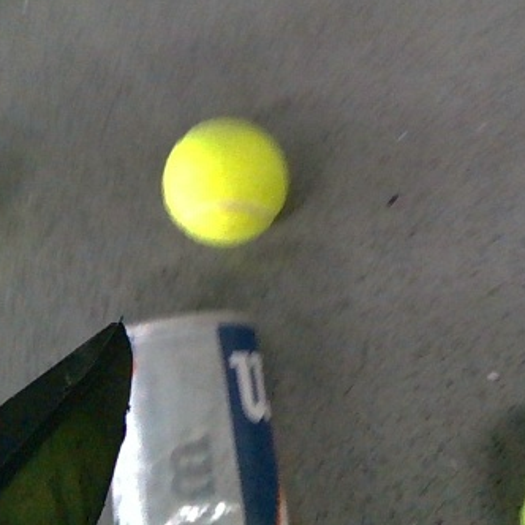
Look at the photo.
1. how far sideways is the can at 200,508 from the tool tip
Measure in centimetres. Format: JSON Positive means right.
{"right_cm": -6.2}
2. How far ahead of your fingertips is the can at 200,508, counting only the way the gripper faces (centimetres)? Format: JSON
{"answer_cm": 8.6}
